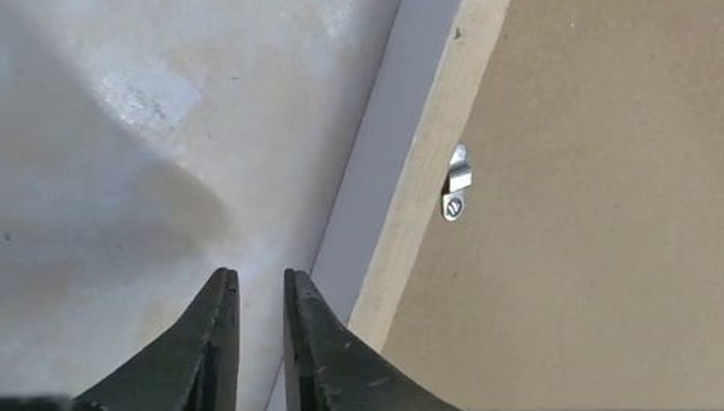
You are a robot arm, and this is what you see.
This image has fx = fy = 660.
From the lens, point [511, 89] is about 0.19 metres away.
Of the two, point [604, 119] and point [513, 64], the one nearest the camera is point [513, 64].
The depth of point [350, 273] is 0.17 metres.
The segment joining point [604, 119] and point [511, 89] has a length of 0.04 metres.
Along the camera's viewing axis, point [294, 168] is 0.17 metres out.
